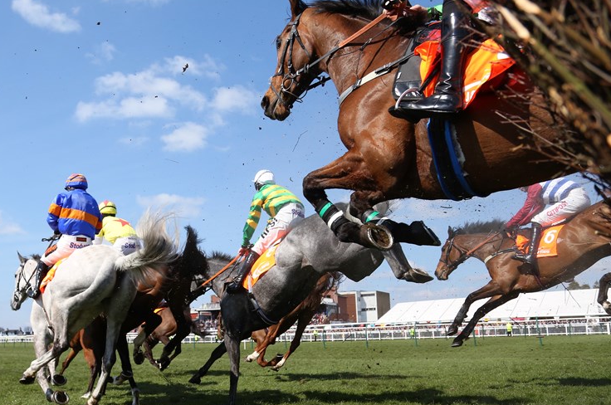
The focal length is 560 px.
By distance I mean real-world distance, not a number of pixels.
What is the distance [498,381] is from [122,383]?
21.7ft

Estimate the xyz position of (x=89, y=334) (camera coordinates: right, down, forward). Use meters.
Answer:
(-3.16, 1.92, 8.16)

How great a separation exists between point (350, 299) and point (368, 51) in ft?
209

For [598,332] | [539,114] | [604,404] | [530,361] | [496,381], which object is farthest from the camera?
[598,332]

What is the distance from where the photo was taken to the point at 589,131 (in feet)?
5.92

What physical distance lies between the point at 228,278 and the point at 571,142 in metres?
7.23

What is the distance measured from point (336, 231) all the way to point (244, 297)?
3.64 meters

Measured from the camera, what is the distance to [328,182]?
4.63m

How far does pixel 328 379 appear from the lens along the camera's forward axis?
10.5 m

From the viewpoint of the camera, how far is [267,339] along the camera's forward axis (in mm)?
11035

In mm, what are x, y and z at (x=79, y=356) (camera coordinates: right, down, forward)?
(-8542, 5814, 21109)

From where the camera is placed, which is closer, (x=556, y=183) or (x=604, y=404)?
(x=604, y=404)

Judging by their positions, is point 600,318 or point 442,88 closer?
point 442,88

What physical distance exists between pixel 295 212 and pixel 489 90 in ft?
17.8

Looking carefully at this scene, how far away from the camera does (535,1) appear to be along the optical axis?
2030 millimetres

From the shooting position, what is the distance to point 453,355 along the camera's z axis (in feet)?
52.0

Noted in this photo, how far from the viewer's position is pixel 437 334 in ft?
92.0

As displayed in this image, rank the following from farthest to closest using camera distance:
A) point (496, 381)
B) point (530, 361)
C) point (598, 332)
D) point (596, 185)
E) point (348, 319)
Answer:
point (348, 319) > point (598, 332) > point (530, 361) > point (496, 381) > point (596, 185)

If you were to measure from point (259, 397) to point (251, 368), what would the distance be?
5783 mm

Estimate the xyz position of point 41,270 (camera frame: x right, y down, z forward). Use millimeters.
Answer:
(-3625, 942, 7672)

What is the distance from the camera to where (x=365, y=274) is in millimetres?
7272

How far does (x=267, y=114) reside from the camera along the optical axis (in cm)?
591

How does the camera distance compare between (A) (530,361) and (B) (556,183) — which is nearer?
(B) (556,183)
